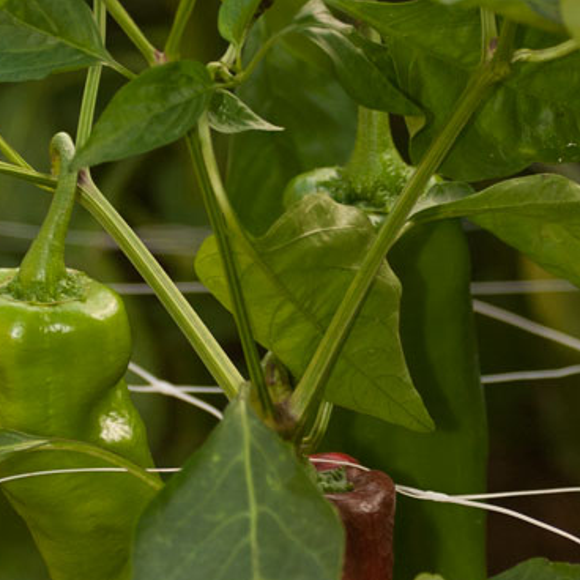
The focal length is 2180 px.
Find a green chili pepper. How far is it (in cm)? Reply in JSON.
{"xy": [432, 451], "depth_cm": 65.0}
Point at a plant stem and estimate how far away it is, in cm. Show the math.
Position in the image: (386, 238)
Edge pixels: (298, 434), (506, 30)
Size in pixels = sqrt((506 - 298)^2 + (434 - 30)^2) = 454 px
Real size: about 11.3 cm
Distance from the camera = focal length * real size / size in pixels = 2180 * 11.3 / 454 = 54.3 cm
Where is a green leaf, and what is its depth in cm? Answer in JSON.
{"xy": [238, 576], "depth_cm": 48.5}
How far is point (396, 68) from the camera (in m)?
0.57
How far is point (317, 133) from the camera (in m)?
0.66
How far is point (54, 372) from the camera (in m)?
0.56
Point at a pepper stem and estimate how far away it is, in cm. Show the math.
Position in the image: (52, 232)
Edge pixels: (38, 300), (68, 136)
Size in pixels = sqrt((68 - 38)^2 + (300 - 136)^2) = 167 px
Real size: about 4.3 cm
Distance from the camera = focal length * real size / size in pixels = 2180 * 4.3 / 167 = 56.1 cm
